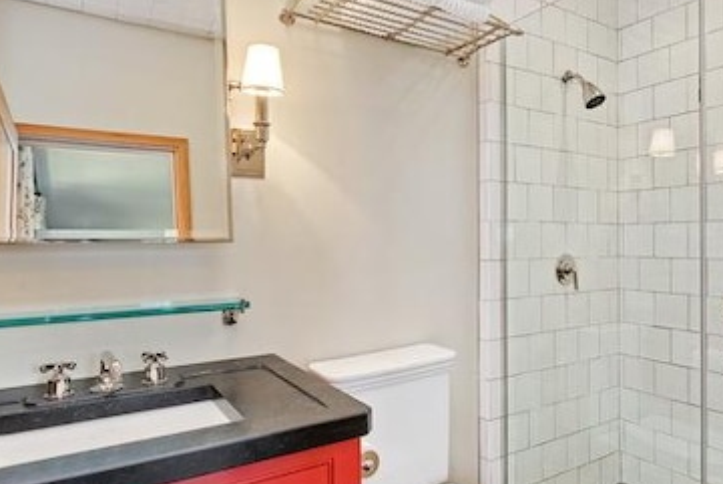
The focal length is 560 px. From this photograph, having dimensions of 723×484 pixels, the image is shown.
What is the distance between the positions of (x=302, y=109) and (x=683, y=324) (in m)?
1.79

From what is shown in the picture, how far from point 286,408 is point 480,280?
111 centimetres

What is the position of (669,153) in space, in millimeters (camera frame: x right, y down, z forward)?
(1319, -377, 2251)

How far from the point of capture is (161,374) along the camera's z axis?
58.2 inches

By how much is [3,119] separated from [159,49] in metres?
0.41

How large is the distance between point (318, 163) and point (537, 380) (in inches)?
50.5

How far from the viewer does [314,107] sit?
1.76 meters

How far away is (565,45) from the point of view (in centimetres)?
232

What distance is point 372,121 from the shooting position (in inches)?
73.6

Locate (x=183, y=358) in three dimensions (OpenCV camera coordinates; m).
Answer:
(-0.48, 0.32, 1.58)

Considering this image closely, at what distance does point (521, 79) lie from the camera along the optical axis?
219 centimetres

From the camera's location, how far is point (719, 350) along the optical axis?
2.10m

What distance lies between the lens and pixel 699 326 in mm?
2149

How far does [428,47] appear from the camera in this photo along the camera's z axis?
6.43 feet

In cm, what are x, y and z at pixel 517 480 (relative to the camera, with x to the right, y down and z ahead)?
(63, 95, 218)

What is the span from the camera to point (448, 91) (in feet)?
6.69

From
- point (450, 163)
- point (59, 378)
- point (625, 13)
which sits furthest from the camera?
point (625, 13)

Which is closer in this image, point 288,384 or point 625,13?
point 288,384

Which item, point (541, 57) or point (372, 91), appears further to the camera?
point (541, 57)

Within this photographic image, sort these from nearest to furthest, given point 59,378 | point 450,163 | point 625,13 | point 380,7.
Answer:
point 59,378 < point 380,7 < point 450,163 < point 625,13

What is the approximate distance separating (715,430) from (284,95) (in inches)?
81.0

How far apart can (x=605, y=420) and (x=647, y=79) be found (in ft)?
5.09

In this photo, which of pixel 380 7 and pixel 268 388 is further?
pixel 380 7
